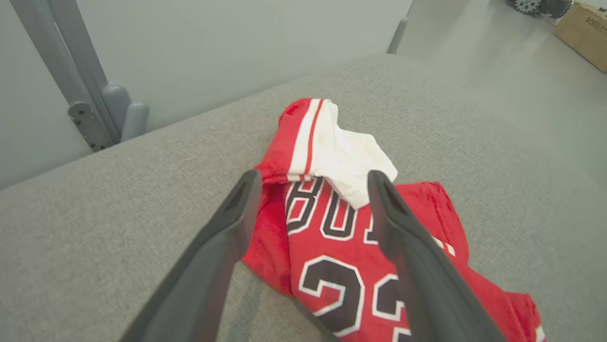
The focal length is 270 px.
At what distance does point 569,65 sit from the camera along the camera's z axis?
5.490ft

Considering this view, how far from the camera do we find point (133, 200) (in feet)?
0.628

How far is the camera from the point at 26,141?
15.82 inches

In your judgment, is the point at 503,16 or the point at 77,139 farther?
the point at 503,16

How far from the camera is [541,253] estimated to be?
25.8 centimetres

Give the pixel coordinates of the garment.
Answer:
(340, 232)

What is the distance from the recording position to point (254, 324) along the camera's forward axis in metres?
0.165

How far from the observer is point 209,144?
239 mm

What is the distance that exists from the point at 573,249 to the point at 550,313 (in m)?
0.097

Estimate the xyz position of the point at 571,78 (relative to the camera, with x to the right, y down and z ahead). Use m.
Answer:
(1.629, -0.560, 1.538)

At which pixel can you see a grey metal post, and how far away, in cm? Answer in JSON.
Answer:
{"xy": [93, 111], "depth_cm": 44.1}

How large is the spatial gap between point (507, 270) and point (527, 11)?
3078 mm

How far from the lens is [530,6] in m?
2.193

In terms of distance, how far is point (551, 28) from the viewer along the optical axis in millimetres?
2107

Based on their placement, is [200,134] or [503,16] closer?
[200,134]

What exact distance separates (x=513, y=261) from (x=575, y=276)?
0.075m

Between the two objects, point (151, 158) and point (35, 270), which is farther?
point (151, 158)

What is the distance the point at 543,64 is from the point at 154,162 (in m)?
2.222

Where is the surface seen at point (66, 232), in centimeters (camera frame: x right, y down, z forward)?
(-15.5, 4.1, 17.3)

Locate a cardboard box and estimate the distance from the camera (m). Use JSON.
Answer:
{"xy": [602, 39], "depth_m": 1.675}
